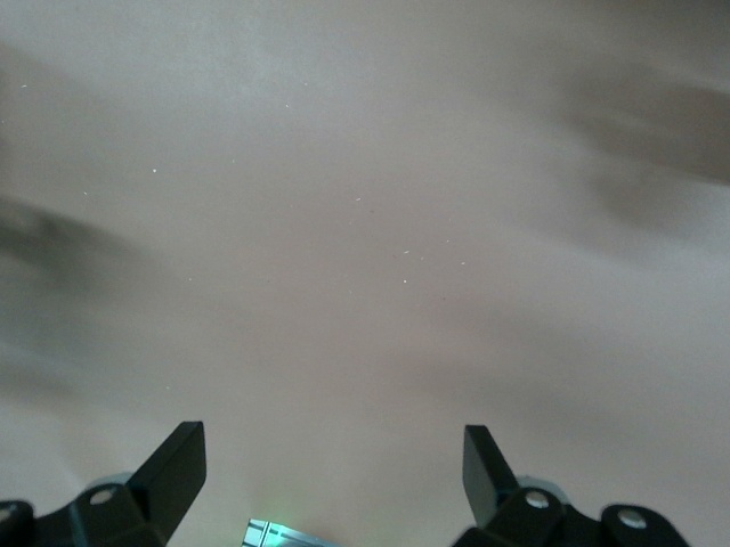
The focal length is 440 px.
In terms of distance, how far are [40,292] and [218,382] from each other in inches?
11.02

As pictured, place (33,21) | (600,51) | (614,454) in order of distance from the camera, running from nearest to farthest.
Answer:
(600,51) < (33,21) < (614,454)

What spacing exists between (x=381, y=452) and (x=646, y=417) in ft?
1.203

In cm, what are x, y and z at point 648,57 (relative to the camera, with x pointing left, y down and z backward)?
(-31.5, -24.5, -49.0)

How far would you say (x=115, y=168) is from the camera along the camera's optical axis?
0.565 m

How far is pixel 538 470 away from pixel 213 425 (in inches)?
18.70

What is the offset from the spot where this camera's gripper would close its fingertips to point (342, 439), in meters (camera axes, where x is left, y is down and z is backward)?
(0.026, 0.178, -0.473)

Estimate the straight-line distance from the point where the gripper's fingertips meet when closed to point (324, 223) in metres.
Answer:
0.421

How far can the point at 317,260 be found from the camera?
22.64 inches

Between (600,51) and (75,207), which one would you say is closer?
(600,51)

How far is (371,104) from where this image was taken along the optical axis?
0.524m

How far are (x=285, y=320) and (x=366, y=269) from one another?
0.132 meters

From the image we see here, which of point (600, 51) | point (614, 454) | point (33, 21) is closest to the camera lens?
point (600, 51)

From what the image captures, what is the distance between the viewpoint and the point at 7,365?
0.649 m

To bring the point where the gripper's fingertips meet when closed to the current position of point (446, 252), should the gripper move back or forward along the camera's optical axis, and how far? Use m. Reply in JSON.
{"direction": "forward", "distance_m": 0.396}

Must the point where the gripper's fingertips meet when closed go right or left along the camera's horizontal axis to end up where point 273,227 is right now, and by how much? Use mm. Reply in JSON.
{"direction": "left", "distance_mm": 111}

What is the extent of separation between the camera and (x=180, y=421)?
650mm

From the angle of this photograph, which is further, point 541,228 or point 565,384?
point 565,384

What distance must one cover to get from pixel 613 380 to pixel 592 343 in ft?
0.201

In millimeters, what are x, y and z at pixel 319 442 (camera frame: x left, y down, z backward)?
(70, 244, -641)

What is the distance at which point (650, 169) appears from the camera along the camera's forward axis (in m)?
0.519

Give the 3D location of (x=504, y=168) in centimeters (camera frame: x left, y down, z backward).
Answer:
(-16.5, -12.9, -53.0)

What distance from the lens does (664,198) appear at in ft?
1.724

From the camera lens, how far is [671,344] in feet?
1.864

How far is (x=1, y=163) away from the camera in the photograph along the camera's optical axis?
575mm

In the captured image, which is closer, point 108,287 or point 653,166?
point 653,166

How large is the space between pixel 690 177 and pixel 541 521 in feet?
1.869
